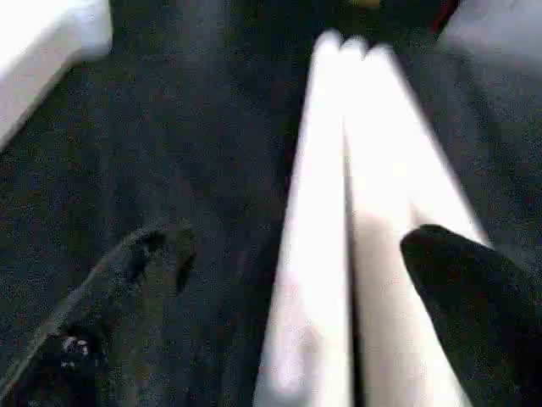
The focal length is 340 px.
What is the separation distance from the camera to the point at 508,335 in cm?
6.3

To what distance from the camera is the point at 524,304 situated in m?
0.06

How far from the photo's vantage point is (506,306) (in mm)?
64

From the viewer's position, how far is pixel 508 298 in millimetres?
64

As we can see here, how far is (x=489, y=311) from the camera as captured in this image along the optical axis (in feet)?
0.22

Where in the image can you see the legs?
(364, 211)

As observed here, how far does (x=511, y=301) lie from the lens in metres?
0.06

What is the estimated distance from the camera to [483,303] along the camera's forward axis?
0.07 m

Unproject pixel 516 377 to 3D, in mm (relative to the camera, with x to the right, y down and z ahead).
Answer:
(46, 32, 62)
